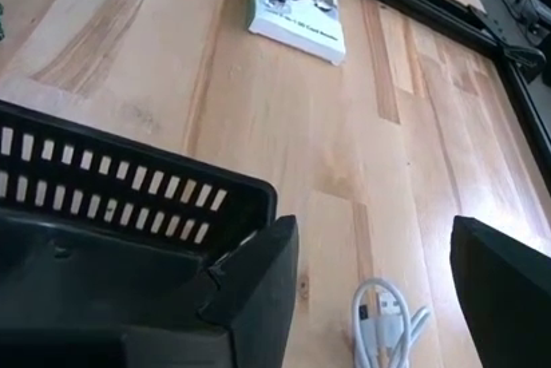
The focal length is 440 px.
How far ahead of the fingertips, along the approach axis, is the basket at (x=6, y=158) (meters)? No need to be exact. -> 0.06 meters forward.
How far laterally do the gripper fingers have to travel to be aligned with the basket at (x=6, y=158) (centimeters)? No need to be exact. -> Probably 14 centimeters left.
